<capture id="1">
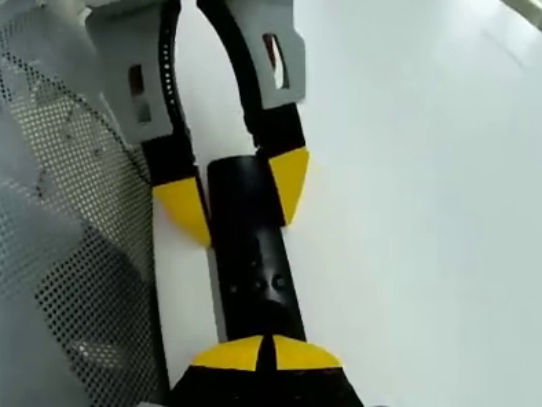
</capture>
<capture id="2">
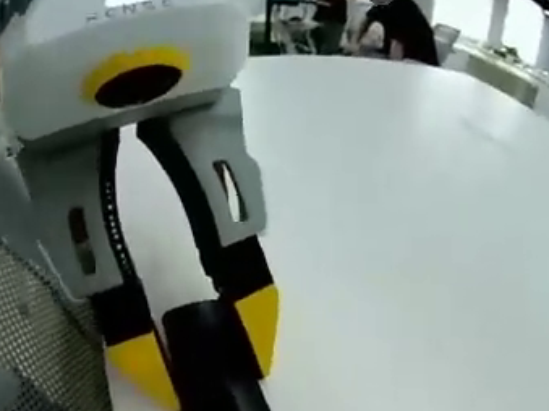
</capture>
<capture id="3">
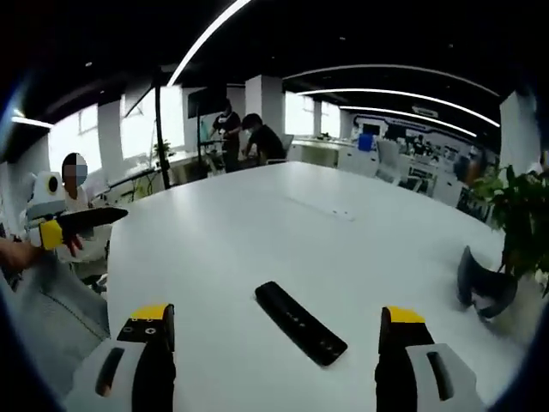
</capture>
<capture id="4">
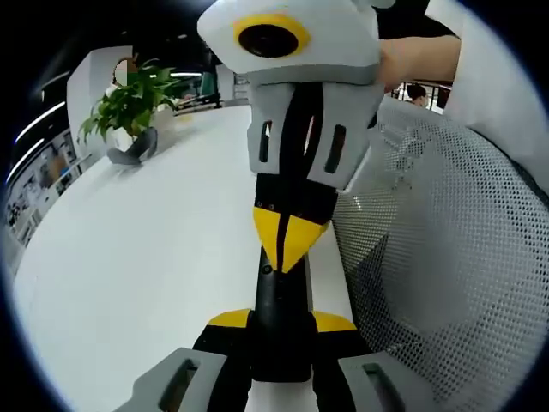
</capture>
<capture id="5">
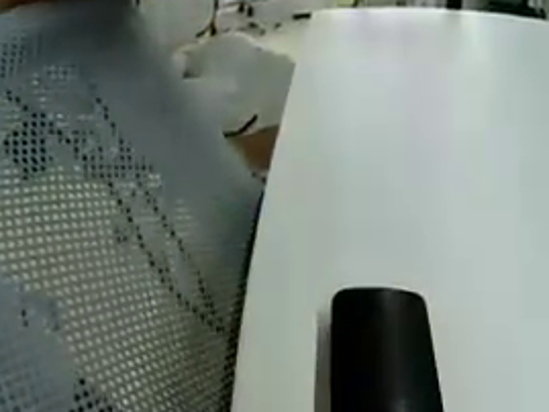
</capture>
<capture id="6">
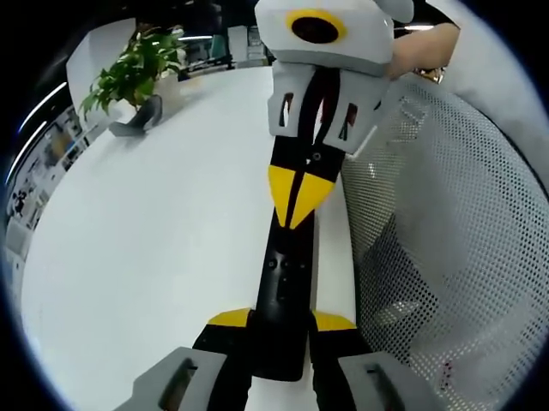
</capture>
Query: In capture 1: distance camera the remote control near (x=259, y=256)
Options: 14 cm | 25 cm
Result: 14 cm
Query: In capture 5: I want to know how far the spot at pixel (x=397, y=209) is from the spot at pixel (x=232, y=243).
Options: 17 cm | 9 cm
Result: 9 cm
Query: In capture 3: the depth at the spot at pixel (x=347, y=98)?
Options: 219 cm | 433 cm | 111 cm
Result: 433 cm
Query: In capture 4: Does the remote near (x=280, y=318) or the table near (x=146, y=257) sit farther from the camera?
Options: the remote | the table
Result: the table
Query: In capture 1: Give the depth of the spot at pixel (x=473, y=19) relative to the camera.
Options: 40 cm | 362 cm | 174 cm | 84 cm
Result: 40 cm
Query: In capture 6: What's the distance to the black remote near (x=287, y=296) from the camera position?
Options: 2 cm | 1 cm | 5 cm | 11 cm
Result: 11 cm
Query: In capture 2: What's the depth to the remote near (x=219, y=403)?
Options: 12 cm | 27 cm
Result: 12 cm
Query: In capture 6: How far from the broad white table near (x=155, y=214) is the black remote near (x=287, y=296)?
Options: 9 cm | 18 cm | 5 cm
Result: 18 cm
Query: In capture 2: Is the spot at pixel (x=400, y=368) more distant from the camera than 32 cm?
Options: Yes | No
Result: No
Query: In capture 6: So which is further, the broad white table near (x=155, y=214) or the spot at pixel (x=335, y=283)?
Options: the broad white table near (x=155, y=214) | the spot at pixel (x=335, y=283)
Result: the broad white table near (x=155, y=214)
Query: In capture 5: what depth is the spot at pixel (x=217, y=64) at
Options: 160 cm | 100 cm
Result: 100 cm
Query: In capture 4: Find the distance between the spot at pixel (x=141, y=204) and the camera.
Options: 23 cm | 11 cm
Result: 23 cm
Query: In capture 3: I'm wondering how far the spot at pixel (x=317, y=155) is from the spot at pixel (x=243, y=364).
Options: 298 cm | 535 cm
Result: 298 cm
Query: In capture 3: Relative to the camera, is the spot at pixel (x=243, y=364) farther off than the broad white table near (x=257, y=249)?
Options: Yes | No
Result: No
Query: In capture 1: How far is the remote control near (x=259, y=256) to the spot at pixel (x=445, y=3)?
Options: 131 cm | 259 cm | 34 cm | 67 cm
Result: 67 cm
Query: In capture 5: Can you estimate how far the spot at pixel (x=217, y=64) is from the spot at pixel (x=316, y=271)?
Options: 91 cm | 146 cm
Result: 91 cm
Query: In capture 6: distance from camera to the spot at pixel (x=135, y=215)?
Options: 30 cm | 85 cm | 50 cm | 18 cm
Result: 18 cm
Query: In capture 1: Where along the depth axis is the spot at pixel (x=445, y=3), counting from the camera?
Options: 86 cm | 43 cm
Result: 43 cm
